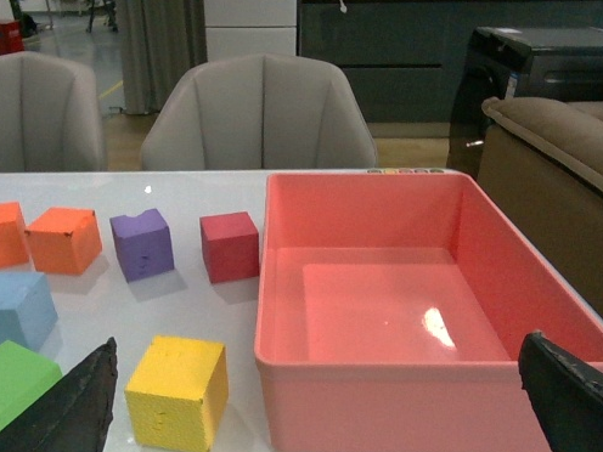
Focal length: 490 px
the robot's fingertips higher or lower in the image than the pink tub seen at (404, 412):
higher
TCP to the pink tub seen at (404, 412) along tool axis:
15.7 cm
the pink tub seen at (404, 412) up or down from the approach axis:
down
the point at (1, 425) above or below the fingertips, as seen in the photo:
below
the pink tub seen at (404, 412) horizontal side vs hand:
right
